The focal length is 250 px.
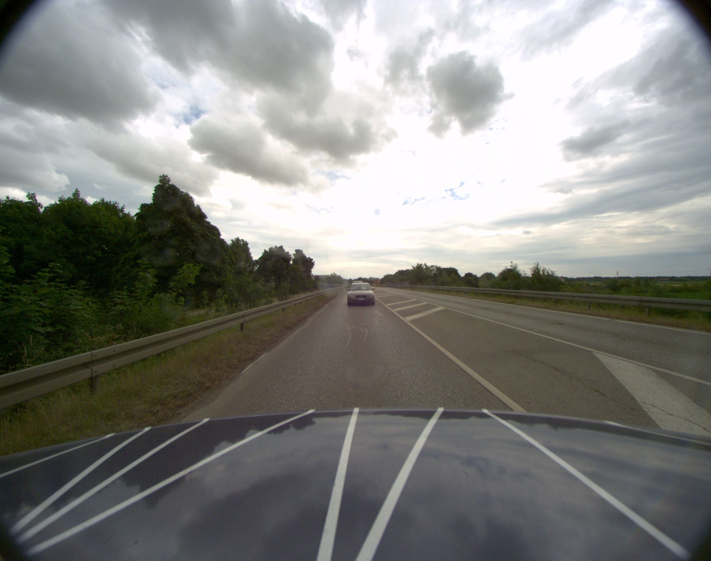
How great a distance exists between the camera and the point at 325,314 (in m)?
12.5

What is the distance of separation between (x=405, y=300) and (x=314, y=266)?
28.2 meters

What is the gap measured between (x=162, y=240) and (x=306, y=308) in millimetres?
7738

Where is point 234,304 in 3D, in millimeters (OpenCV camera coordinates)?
(-5584, 973, 11386)

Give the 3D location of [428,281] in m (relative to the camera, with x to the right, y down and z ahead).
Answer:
(12.95, -0.39, 44.90)

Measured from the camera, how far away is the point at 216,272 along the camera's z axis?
45.6ft

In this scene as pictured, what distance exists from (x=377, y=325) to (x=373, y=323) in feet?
0.82

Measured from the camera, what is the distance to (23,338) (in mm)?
3681

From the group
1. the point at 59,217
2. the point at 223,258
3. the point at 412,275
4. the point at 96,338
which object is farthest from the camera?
the point at 412,275

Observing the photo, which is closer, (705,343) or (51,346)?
(51,346)

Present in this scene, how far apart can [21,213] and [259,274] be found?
68.2ft

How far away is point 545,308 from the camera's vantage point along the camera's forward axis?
12000 millimetres

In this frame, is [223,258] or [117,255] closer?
[223,258]

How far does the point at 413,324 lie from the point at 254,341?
556 cm

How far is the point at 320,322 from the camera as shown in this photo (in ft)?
33.6

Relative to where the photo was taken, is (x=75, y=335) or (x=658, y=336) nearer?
(x=75, y=335)

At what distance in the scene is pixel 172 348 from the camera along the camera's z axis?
434 cm

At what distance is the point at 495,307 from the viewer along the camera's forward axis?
13.7 metres

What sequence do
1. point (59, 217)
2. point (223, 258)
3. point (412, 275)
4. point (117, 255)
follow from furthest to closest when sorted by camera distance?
1. point (412, 275)
2. point (117, 255)
3. point (59, 217)
4. point (223, 258)

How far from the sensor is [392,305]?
16.5 m

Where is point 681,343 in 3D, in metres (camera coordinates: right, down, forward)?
(7.41, 1.37, 5.70)

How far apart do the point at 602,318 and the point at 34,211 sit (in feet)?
101

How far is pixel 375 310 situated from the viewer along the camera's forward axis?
13.7m
